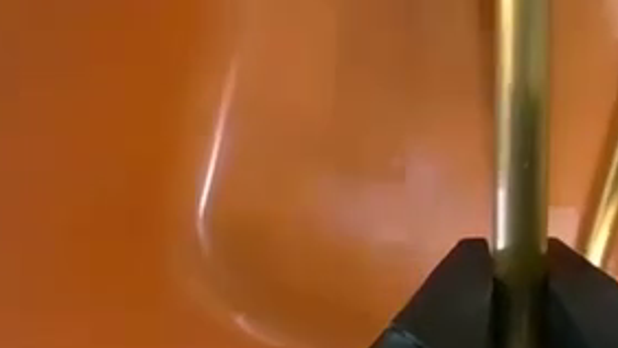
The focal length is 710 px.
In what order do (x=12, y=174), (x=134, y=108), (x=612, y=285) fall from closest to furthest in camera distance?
(x=612, y=285) → (x=12, y=174) → (x=134, y=108)

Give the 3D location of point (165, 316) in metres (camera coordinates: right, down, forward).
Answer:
(-0.028, 0.029, 0.155)

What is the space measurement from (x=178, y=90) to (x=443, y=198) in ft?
0.19

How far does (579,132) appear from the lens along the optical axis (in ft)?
0.44

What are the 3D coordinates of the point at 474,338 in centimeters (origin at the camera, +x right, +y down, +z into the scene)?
(1.7, 1.7, 7.1)

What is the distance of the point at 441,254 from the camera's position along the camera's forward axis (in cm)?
15.0

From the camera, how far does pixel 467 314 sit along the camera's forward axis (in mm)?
76

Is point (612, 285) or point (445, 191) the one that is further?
point (445, 191)

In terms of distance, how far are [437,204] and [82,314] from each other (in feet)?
0.23

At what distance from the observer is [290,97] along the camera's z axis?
15.0 centimetres

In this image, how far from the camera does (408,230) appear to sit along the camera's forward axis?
150 mm

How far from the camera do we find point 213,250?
0.529 feet

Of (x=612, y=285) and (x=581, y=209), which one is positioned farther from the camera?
(x=581, y=209)

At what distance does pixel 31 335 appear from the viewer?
0.435 feet

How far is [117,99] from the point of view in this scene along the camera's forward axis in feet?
0.46

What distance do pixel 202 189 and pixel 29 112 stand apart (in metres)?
0.04

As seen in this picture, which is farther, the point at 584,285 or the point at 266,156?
the point at 266,156

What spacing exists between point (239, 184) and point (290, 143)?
0.01 meters

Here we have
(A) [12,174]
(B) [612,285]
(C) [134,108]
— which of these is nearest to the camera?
(B) [612,285]

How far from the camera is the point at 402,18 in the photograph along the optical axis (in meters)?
0.14

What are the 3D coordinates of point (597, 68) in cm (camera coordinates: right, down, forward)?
(5.6, -2.0, 13.0)

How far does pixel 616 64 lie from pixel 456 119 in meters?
0.03

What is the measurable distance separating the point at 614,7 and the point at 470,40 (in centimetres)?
2.9
